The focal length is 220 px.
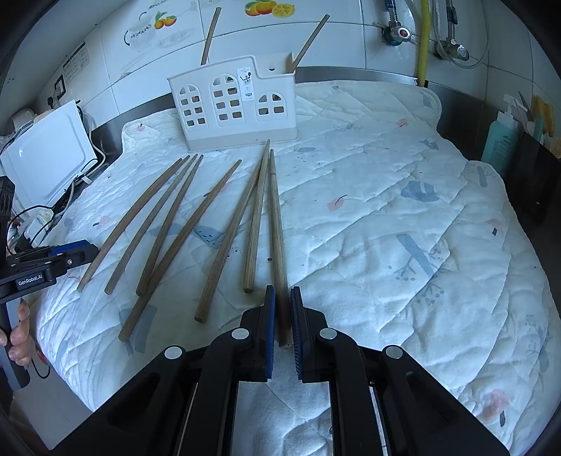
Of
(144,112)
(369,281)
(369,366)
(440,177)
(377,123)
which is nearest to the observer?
(369,366)

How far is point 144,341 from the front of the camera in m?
0.113

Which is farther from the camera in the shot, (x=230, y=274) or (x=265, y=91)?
(x=265, y=91)

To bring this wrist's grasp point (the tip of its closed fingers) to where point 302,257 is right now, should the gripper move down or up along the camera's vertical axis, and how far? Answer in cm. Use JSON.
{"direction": "up", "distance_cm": 2.4}

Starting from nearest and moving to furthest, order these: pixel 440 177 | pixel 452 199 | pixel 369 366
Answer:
pixel 369 366 → pixel 452 199 → pixel 440 177

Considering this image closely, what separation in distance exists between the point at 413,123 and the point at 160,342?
1.688ft

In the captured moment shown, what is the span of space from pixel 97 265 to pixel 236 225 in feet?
0.532

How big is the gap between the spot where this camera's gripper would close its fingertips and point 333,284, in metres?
0.034

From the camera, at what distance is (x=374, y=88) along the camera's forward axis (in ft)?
1.021

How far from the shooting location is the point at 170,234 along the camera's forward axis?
18.5 centimetres

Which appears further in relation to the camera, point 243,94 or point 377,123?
point 377,123

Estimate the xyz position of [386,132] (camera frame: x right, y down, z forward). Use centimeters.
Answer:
(19.1, -19.0, 31.7)

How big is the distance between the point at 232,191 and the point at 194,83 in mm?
195

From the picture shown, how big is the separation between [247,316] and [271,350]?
0.021 meters

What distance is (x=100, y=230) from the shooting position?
0.688ft

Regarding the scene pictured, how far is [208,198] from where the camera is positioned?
212 millimetres

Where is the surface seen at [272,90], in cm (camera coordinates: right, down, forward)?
(-0.9, -20.5, 24.8)

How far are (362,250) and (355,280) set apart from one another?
26mm

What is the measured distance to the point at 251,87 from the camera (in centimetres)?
24.3

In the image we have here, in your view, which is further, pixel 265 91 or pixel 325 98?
pixel 325 98

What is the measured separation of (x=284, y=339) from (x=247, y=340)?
0.044 metres

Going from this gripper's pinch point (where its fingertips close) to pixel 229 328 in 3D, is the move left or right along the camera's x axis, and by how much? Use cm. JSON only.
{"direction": "left", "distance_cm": 3.1}

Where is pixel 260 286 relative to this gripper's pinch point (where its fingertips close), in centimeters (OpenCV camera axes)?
(-1.4, -0.6, 0.9)

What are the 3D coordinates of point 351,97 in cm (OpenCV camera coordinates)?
(13.8, -27.2, 33.5)

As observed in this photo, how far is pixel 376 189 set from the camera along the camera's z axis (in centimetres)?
19.6

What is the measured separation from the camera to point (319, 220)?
17.3 centimetres

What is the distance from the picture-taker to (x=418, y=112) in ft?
1.048
